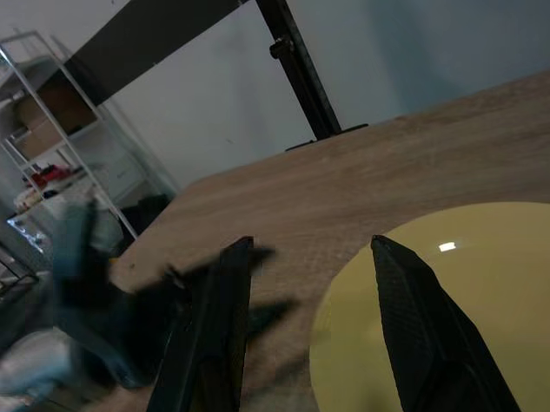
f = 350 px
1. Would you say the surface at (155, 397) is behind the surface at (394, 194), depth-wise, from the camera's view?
no
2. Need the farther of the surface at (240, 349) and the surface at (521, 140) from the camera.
The surface at (521, 140) is farther.
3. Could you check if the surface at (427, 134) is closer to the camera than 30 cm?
no
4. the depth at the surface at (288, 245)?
About 39.6 cm from the camera.
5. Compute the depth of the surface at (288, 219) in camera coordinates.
44.8 cm, roughly.
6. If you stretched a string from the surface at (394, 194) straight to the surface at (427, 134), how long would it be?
About 11.8 cm, straight-line.
